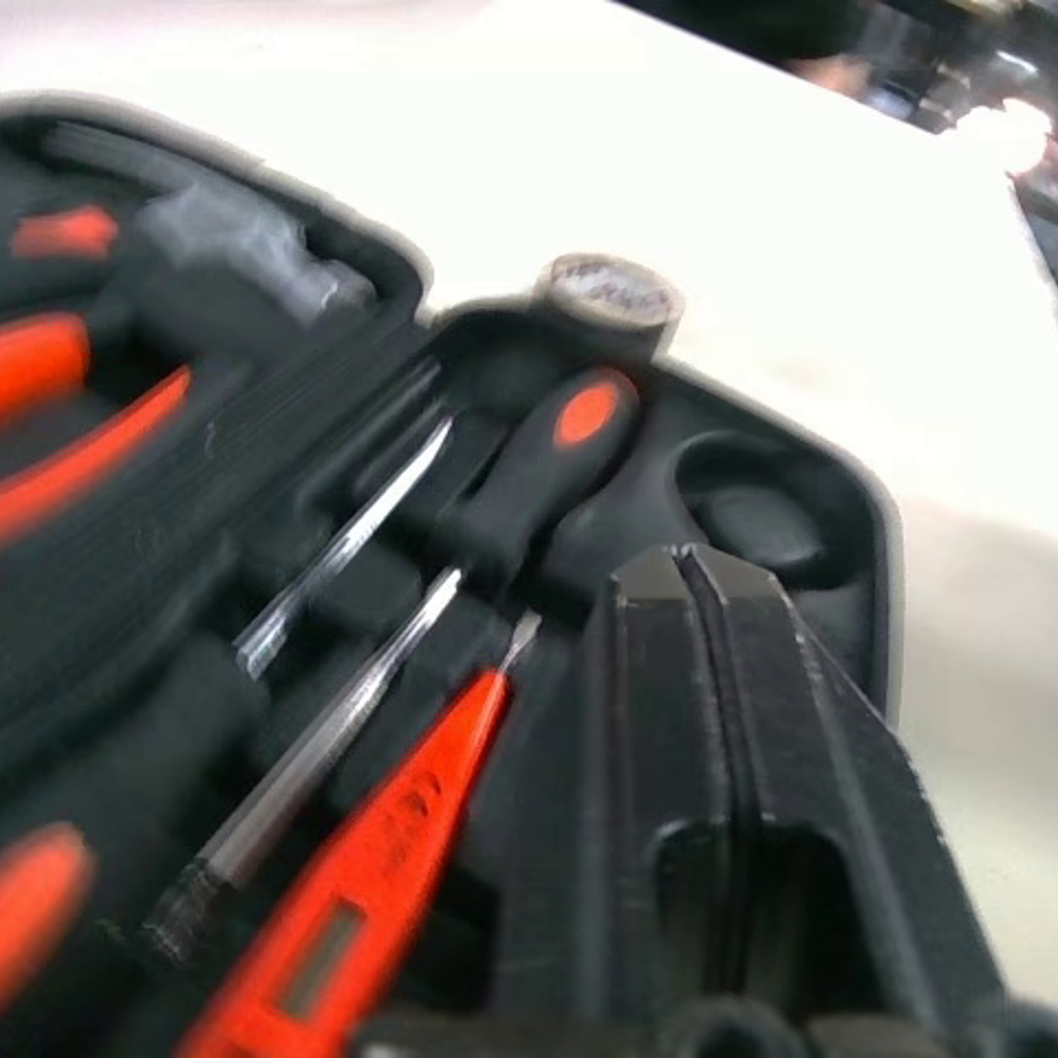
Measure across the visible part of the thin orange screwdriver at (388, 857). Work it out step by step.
Physical size ≈ 1.8 cm
Edges: (343, 825), (433, 889)
Size in pixels = √((433 - 343)² + (889 - 825)²) = 110 px
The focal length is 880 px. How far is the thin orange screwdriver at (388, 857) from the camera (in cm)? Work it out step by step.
Depth = focal length × physical size / size in pixels = 880 × 1.8 / 110 = 14.4 cm
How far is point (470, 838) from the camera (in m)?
0.146
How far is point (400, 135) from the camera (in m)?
0.375
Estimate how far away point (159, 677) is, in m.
0.151
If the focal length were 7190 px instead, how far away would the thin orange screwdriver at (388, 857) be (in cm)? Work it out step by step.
Depth = focal length × physical size / size in pixels = 7190 × 1.8 / 110 = 117.7 cm
